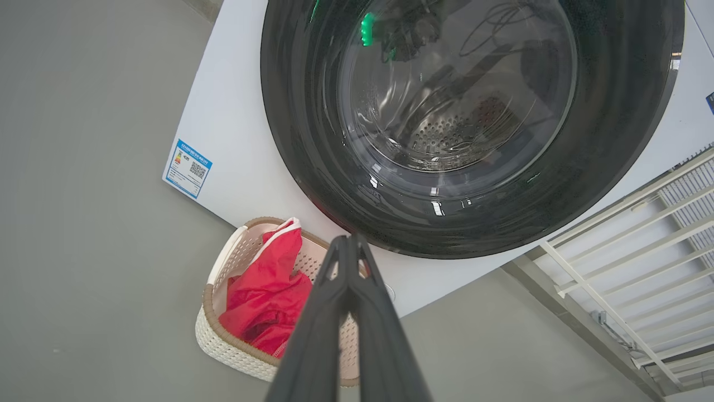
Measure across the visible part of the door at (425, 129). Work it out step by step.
True span ≈ 44.6 cm
Endpoints: (271, 129), (654, 129)
Span in pixels = 654 − 271 = 383 px
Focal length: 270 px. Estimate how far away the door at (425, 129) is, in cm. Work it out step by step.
Depth = focal length × true span / span in pixels = 270 × 44.6 / 383 = 31.4 cm
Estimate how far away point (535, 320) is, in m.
1.175
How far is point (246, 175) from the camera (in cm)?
44.9
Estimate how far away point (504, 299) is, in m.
1.114
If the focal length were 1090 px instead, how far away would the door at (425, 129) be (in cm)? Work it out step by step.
Depth = focal length × true span / span in pixels = 1090 × 44.6 / 383 = 126.9 cm
